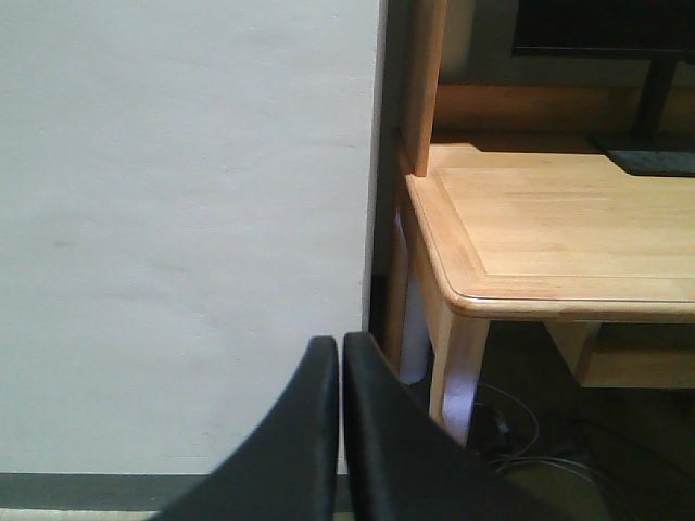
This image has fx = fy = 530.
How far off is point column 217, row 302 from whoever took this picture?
Close to 0.844 metres.

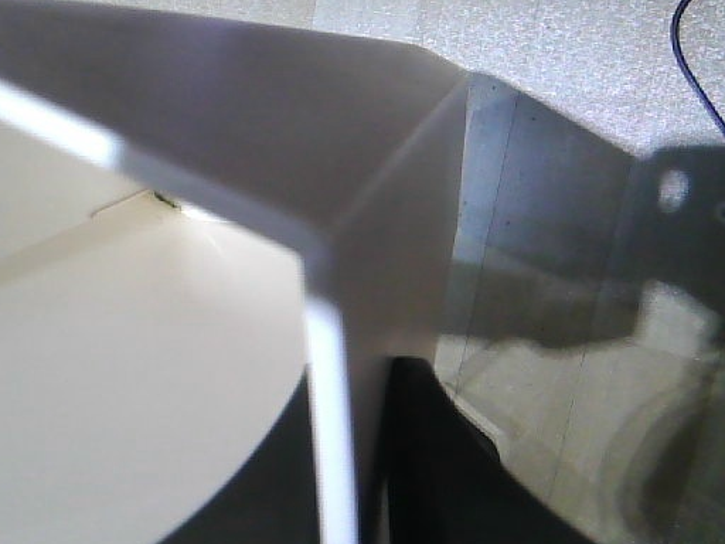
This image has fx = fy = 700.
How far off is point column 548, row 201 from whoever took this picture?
Close to 0.756 metres.

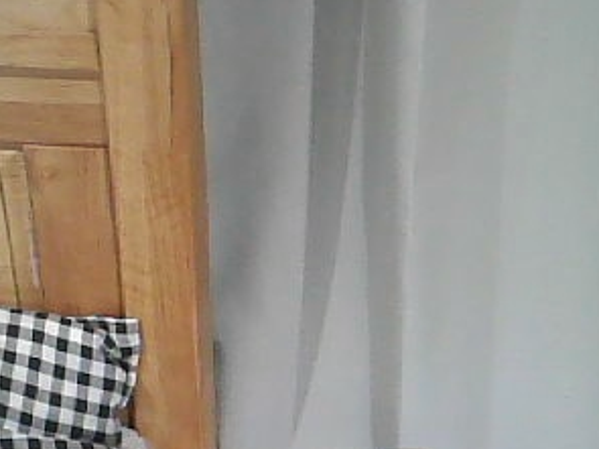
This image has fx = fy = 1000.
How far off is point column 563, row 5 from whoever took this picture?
Close to 0.815 metres.

